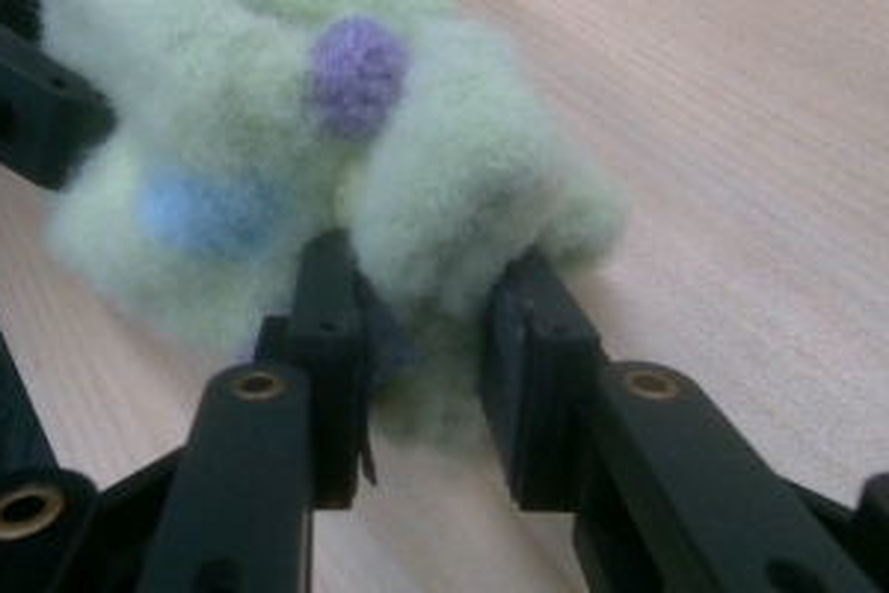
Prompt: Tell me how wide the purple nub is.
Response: 0.012 metres.

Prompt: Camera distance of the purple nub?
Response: 0.087 metres.

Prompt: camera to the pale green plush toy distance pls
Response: 0.088 metres.

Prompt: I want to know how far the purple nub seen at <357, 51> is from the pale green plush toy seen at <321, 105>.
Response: 0.009 metres.

